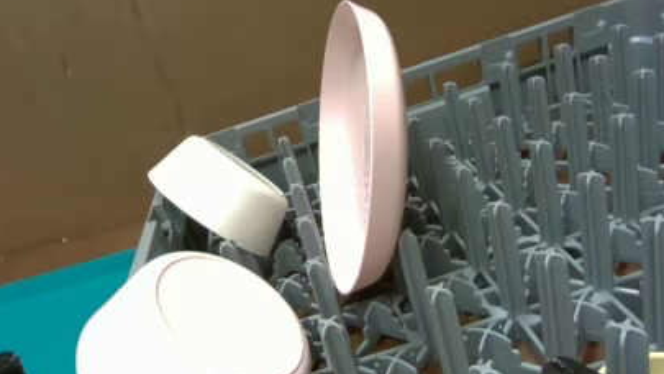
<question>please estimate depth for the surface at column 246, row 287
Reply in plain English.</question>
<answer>About 286 mm.</answer>
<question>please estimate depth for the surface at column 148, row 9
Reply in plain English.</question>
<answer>About 541 mm.</answer>
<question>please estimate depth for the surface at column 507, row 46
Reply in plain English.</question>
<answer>About 529 mm.</answer>
